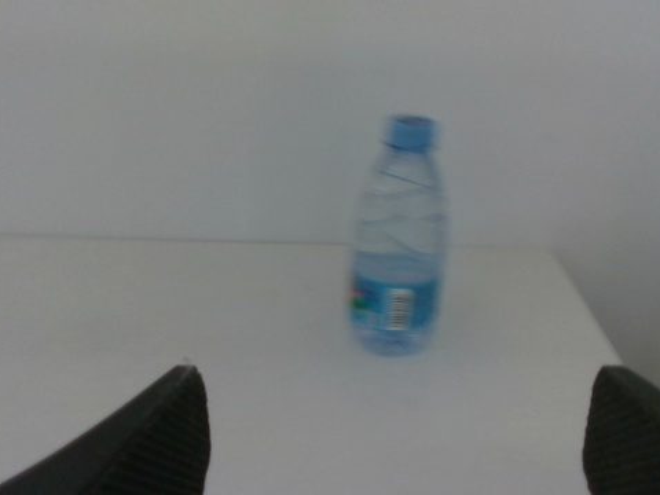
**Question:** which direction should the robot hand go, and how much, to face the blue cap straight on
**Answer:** 22 millimetres right, 12 millimetres up

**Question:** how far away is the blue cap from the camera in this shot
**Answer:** 376 millimetres

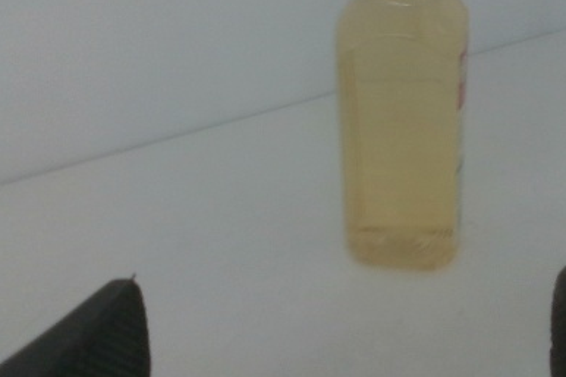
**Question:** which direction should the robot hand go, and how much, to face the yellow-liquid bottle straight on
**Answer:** 30 millimetres right, 9 millimetres up

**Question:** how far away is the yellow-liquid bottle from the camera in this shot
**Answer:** 296 millimetres

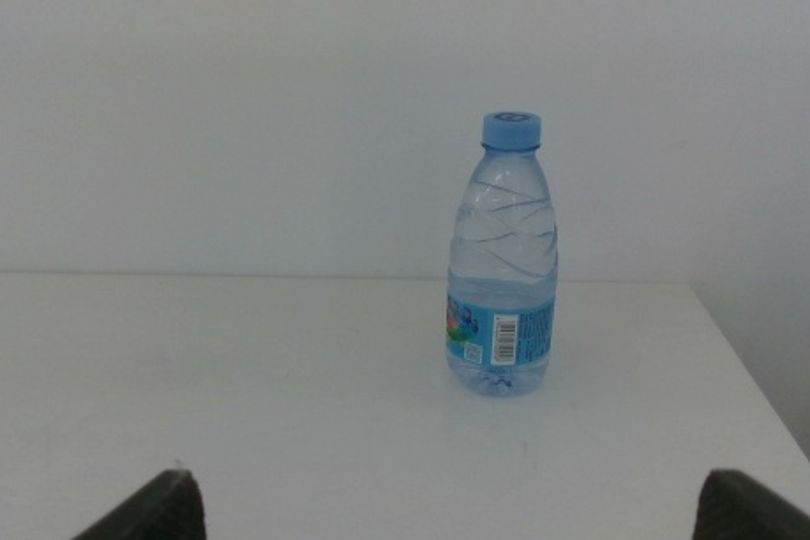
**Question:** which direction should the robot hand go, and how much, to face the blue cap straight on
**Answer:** 48 millimetres right, 22 millimetres up

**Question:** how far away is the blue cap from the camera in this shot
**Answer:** 424 millimetres

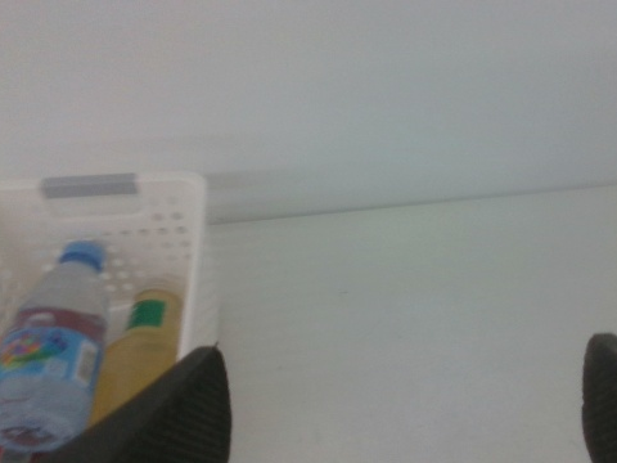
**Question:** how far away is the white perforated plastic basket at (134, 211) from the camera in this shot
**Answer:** 486 millimetres

